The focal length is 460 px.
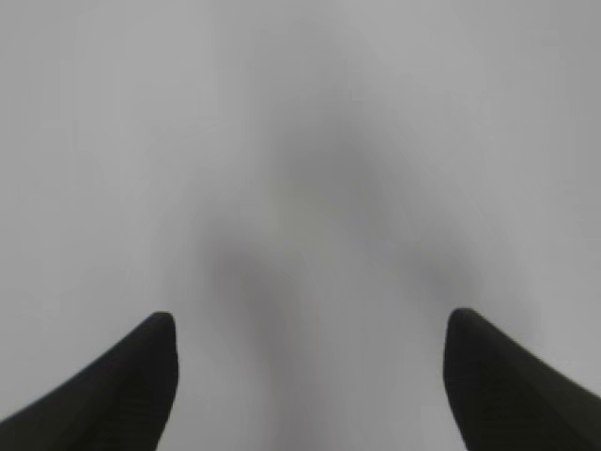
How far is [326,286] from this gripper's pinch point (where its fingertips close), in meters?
0.087

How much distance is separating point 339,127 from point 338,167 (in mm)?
20

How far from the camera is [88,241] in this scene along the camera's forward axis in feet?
0.805

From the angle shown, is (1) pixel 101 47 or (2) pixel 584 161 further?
(1) pixel 101 47

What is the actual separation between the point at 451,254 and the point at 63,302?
0.639 ft

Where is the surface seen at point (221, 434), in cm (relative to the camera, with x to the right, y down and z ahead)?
(-3.6, 9.8, 20.5)

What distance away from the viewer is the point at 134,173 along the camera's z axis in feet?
0.812

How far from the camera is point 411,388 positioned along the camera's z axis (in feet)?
0.613

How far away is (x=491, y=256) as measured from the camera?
0.617ft

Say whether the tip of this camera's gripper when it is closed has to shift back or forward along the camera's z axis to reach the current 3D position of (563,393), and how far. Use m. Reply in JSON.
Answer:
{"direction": "back", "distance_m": 0.041}

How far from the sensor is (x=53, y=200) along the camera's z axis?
25.8 centimetres

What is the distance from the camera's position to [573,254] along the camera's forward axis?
0.179 m

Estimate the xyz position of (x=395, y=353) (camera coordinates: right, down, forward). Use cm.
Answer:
(3.8, 5.9, 19.2)

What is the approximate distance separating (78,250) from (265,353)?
0.117 metres

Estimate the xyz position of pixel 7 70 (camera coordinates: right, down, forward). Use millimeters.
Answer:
(-185, -89, 290)

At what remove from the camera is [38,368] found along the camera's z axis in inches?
9.45

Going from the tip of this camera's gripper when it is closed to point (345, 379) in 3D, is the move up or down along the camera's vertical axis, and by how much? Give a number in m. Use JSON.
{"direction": "down", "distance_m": 0.038}

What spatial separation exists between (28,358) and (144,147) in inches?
4.93

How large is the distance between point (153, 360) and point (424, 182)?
0.460 ft

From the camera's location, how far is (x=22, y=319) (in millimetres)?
248

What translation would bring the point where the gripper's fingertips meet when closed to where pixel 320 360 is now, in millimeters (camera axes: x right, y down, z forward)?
(5, 32, 80)

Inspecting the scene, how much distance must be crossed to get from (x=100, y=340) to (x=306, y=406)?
0.109 meters

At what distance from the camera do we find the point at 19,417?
7.4cm
